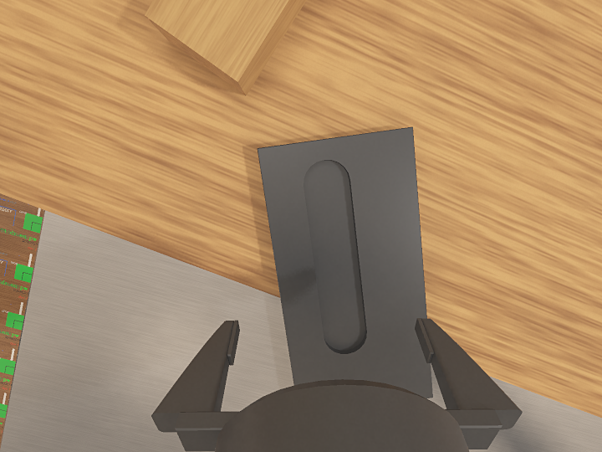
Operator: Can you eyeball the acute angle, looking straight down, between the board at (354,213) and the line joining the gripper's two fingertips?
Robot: 83 degrees
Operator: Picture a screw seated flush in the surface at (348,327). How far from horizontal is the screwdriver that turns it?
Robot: 90 degrees
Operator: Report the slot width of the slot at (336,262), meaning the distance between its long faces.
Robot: 28 mm
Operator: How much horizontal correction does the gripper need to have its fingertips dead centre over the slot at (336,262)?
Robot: 18 mm
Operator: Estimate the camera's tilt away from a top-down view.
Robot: 10 degrees
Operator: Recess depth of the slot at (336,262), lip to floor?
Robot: 5 mm
